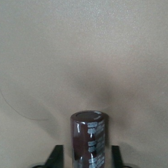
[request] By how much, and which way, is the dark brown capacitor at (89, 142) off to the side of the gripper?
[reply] Right: 0.4 centimetres
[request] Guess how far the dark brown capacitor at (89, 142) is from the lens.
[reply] 14.6 centimetres
